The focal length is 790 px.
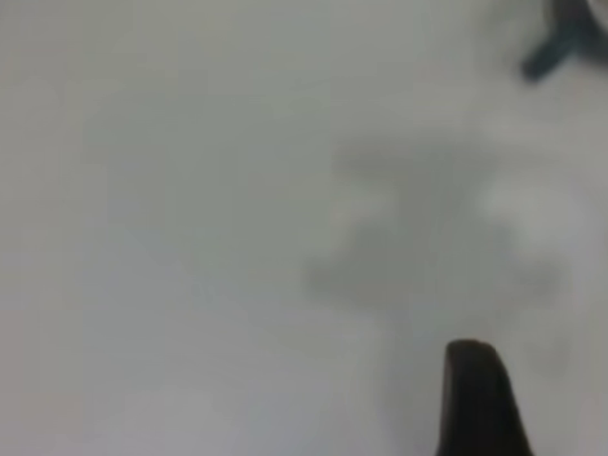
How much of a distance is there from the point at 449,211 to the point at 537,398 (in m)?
0.140

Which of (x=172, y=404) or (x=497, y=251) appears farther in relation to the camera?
(x=172, y=404)

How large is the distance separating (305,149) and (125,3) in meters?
0.163

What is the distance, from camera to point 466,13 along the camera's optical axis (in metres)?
0.522

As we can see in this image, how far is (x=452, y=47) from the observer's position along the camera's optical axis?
526 millimetres

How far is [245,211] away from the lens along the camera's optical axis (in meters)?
0.560

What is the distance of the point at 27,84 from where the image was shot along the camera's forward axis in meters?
0.581

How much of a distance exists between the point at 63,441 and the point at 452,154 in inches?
13.83

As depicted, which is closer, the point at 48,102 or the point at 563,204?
the point at 563,204

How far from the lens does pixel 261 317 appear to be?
564 mm

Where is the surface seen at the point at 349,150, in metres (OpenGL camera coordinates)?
(0.031, 0.054, -0.544)

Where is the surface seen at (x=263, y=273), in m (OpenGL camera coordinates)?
(-0.028, -0.032, -0.561)

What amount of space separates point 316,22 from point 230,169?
11.8 cm

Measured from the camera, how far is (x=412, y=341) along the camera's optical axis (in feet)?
1.792

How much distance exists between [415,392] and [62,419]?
0.851ft

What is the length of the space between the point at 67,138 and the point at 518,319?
34.2 cm

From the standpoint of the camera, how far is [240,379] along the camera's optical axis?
570 mm

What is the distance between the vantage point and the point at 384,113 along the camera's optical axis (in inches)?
21.16

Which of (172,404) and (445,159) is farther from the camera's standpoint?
(172,404)

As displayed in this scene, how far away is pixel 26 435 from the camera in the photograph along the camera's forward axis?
1.975ft

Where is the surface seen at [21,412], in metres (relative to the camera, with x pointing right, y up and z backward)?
(-0.208, -0.136, -0.601)
